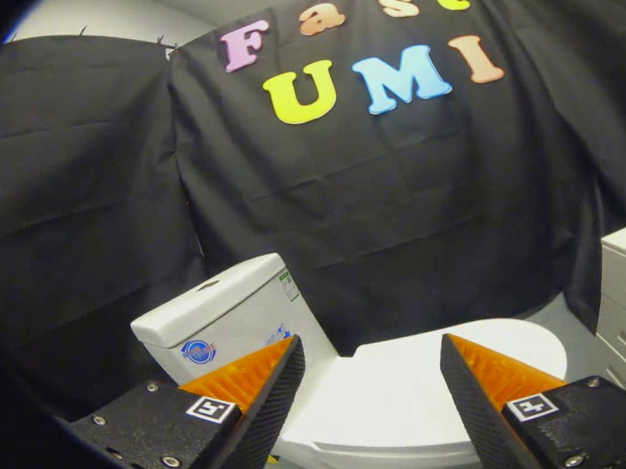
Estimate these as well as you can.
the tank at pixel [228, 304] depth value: 0.456 meters
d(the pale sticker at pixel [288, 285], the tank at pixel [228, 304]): 0.185 meters
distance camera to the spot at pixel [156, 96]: 1.032 meters
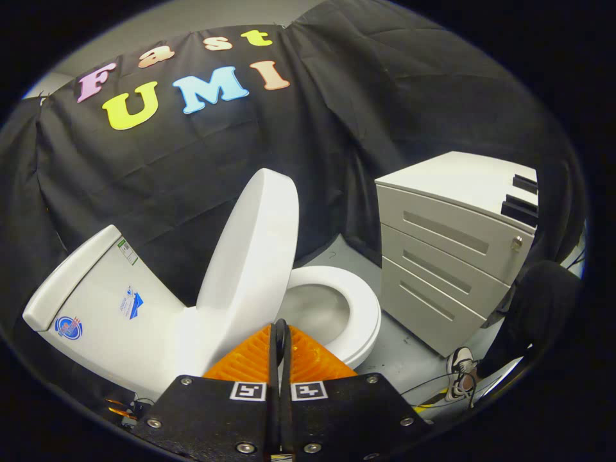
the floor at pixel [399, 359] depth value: 0.510 meters
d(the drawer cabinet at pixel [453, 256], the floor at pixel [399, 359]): 0.464 meters
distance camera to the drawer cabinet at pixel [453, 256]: 0.340 meters
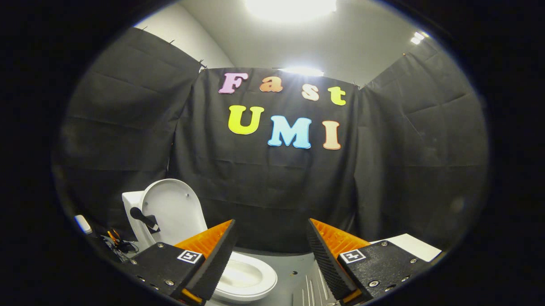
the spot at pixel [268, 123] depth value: 1.201 meters
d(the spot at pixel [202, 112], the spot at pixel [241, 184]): 0.815 meters
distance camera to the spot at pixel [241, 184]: 1.152 meters
